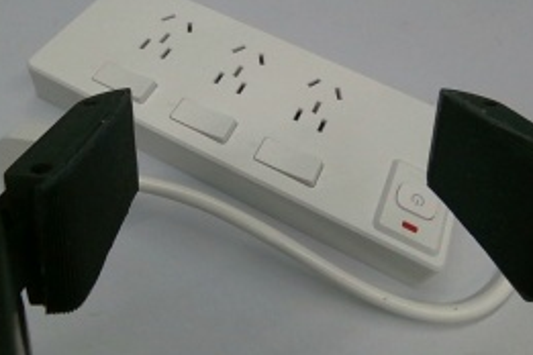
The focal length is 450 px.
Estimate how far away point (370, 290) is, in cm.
18.5
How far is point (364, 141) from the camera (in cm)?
21.4
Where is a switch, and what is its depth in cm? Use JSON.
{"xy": [209, 121], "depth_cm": 20.9}
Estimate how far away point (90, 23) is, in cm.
23.9
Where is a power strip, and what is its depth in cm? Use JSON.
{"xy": [274, 123], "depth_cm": 21.5}
